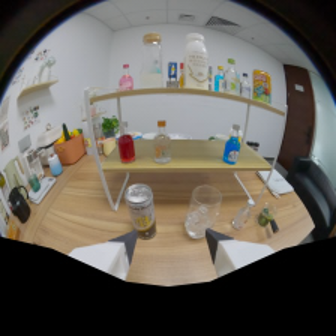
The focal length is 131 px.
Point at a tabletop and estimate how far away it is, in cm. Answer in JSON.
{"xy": [75, 218], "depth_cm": 32.6}
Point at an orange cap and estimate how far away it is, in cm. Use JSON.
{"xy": [161, 123], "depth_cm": 26.8}
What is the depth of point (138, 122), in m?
1.981
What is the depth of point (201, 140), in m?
0.455
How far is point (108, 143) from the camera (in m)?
0.664
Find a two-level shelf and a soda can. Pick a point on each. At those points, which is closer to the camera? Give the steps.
Two-level shelf: at (188, 158), depth ≈ 33.3 cm
Soda can: at (140, 210), depth ≈ 23.3 cm
Compare the depths: 23.3 < 33.3
Closer: soda can
